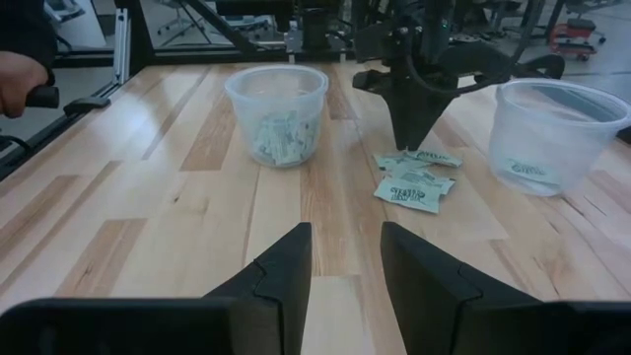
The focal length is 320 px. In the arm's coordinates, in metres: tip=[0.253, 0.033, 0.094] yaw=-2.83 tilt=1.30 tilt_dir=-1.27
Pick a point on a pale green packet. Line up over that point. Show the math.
Pale green packet: pixel (415, 196)
Spot straight below the gripper: below the image
Error right in the image ≈ 0.087 m
Error up in the image ≈ 0.162 m
Image right, in the arm's axes = (cos(yaw), sin(yaw)) = (cos(-2.83), sin(-2.83)) = (-0.952, -0.307)
Image up, in the arm's axes = (-sin(yaw), cos(yaw)) = (0.307, -0.952)
Move = error right × image right + error up × image up = 0.087 × (-0.952, -0.307) + 0.162 × (0.307, -0.952) = (-0.033, -0.181) m
Goal = tip + move = (0.253, 0.033) + (-0.033, -0.181) = (0.220, -0.148) m
Length of the move = √((-0.033)² + (-0.181)²) = 0.184 m
Lined up before moving (within 0.02 m)? 0.184 ≥ 0.02, so no
